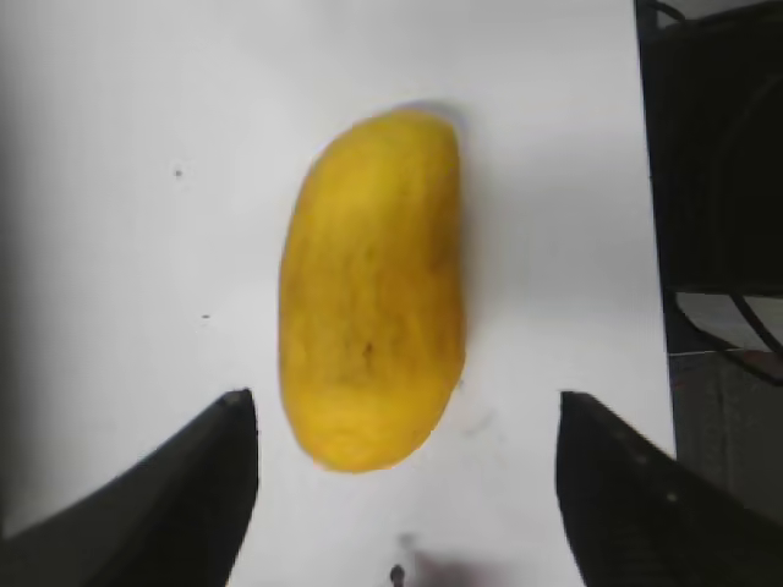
What is the lateral distance, with direction, from the gripper tips to the mango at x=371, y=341? Say it as you would aloud.
One centimetre left
How far does the camera sit from the mango? Say it as you would aloud.
Nineteen centimetres
